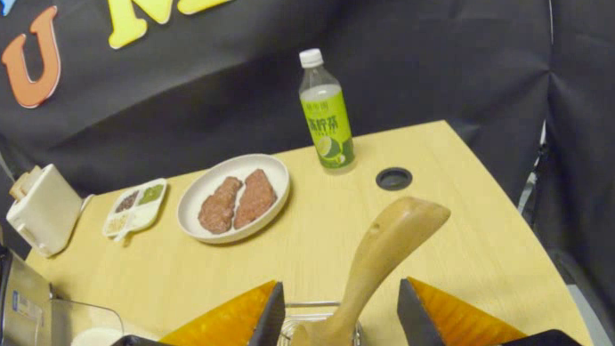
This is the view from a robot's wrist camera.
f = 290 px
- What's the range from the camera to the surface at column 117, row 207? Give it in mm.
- I'd say 554 millimetres.
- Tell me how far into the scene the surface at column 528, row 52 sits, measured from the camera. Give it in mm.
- 512 millimetres.
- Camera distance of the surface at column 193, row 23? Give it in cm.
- 52.5 centimetres.
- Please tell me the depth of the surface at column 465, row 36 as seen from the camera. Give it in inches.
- I'd say 20.9 inches.
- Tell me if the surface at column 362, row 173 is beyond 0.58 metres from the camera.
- No.
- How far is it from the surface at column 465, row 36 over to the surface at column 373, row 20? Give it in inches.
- About 9.1 inches, straight-line.
